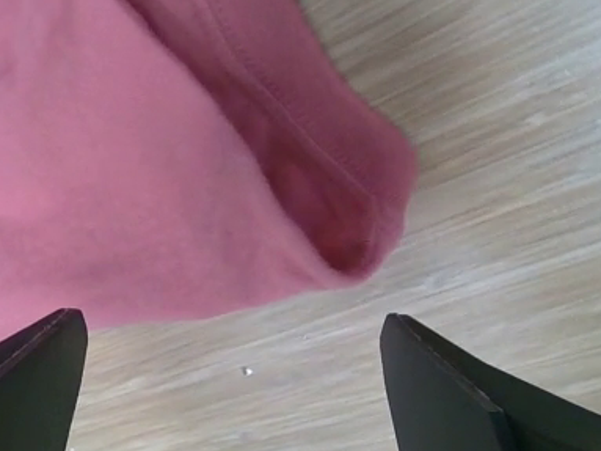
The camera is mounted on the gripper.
camera range to the spot at (209, 120) (inches) = 7.9
the spot at (488, 304) z distance from camera (inches) = 8.0
sensor-to-spot at (71, 179) distance (inches) = 8.9
Distance (the spot at (209, 120), the spot at (488, 304)) (inches) = 4.3
3D distance between the spot at (556, 74) and the spot at (524, 267) (inches) = 2.3
depth at the spot at (556, 74) (inches) = 6.9
